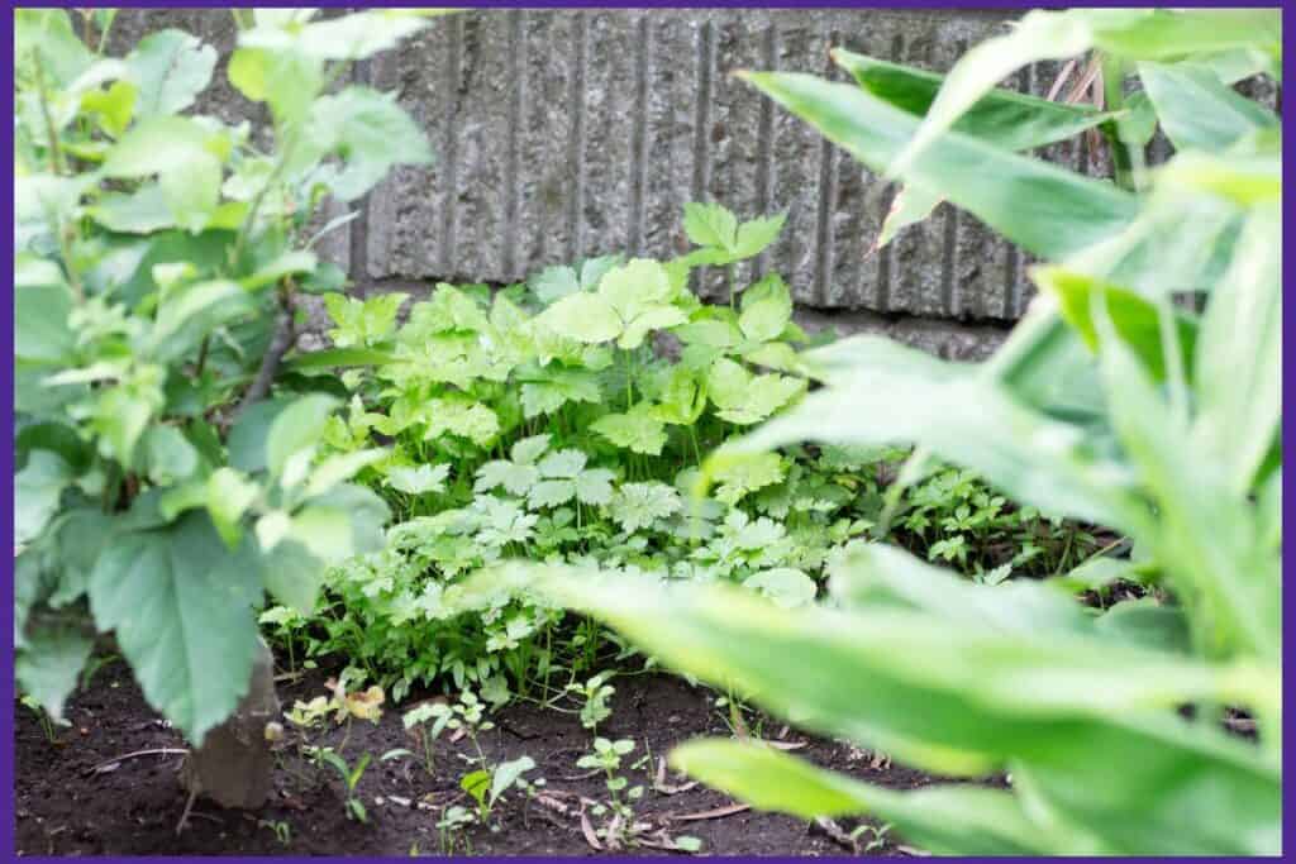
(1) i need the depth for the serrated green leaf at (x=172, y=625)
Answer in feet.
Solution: Approx. 4.8 feet.
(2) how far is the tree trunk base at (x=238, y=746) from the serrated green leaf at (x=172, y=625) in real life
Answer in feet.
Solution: Approx. 0.8 feet.
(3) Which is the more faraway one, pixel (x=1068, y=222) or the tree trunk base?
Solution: The tree trunk base.
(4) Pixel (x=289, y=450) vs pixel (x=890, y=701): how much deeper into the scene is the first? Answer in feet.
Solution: Approx. 1.0 feet.
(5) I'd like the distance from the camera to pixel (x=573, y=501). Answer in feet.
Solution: Approx. 6.9 feet.
